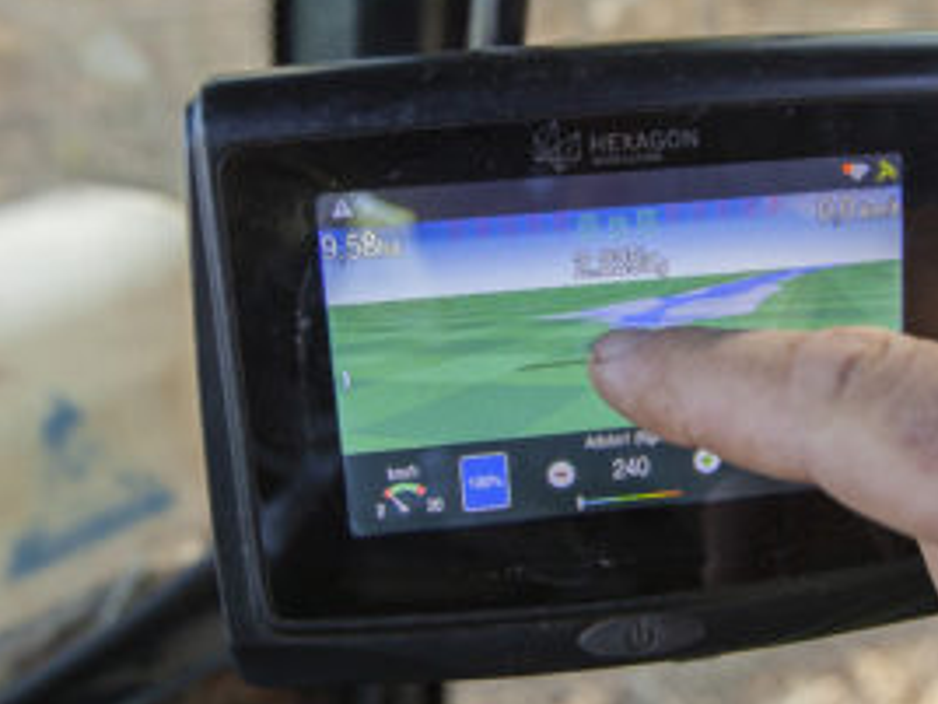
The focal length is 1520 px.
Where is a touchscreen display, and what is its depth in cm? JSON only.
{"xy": [547, 295], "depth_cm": 27.7}
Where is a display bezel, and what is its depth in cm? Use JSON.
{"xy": [579, 541], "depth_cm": 29.3}
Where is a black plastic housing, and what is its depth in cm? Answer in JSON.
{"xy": [603, 555], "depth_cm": 29.3}
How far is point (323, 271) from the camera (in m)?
0.270
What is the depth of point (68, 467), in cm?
35.2
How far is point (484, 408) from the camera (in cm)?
28.4
